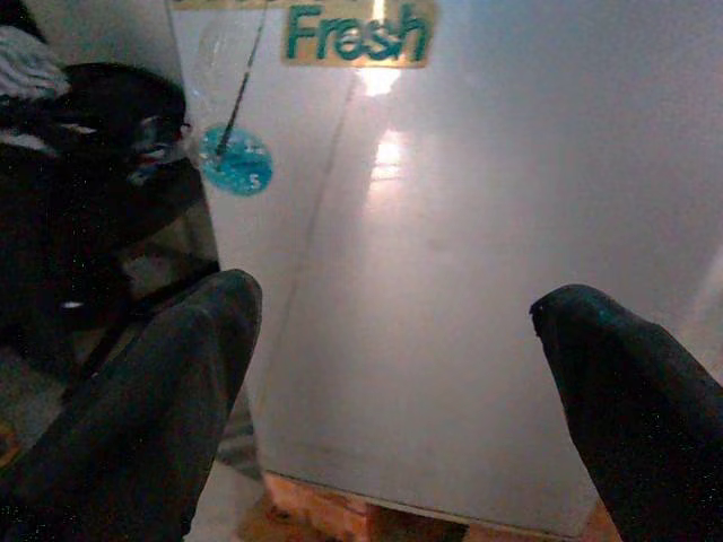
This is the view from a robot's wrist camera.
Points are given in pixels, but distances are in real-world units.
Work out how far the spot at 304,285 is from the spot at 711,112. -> roughly 13.2 inches
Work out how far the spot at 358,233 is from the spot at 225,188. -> roughly 5.1 inches
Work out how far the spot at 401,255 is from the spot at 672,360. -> roughly 12.8 inches
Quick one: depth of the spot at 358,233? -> roughly 15.5 inches
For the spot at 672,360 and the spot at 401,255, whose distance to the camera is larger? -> the spot at 401,255
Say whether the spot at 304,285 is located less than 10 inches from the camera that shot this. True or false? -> false
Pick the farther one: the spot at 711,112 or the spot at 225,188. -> the spot at 225,188
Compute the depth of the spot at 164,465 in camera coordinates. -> roughly 2.5 inches
